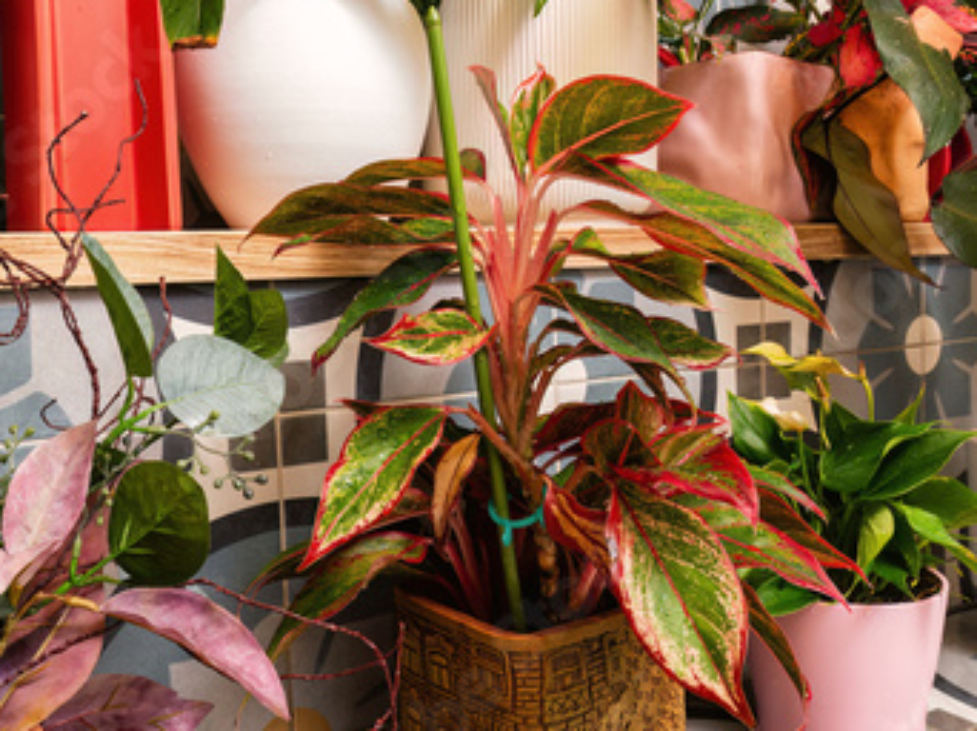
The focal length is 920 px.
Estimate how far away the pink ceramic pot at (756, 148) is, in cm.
99.4
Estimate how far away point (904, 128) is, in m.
1.044
